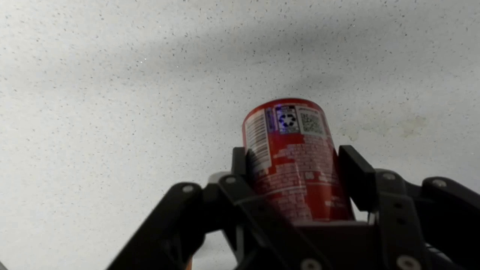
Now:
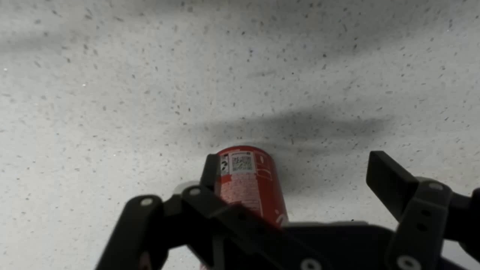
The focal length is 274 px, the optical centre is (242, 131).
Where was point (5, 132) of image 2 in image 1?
[135, 91]
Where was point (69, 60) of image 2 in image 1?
[173, 55]
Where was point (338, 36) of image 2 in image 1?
[293, 44]
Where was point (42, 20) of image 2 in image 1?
[167, 37]
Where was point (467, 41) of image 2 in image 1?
[355, 47]
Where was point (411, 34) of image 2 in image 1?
[328, 43]
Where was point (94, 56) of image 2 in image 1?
[184, 53]
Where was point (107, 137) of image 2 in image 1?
[183, 95]
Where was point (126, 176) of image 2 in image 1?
[188, 120]
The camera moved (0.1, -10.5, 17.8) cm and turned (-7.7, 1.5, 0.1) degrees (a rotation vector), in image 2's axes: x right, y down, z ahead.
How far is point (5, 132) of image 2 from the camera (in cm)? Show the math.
In image 1: (135, 91)
Lens distortion: small
With the camera's turn undone = (135, 91) rotated by (7.7, -1.5, -0.1) degrees = (123, 52)
Shift in x = 123 - 5 = 118 px
Pixels from centre = 123 - 242 = -119 px
Depth = (focal length × move right - pixels from centre × move ahead) / shift = (274 × 0.1 - (-119) × 17.8) / 118 = (27.4 - (-2118.2)) / 118 = 2145.6 / 118 = 18.2 cm
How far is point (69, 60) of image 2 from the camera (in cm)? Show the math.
In image 1: (173, 55)
Lens distortion: small
With the camera's turn undone = (173, 55) rotated by (7.7, -1.5, -0.1) degrees = (162, 13)
Shift in x = 162 - 69 = 93 px
Pixels from centre = 162 - 242 = -80 px
Depth = (focal length × move right - pixels from centre × move ahead) / shift = (274 × 0.1 - (-80) × 17.8) / 93 = (27.4 - (-1424)) / 93 = 1451.4 / 93 = 15.6 cm
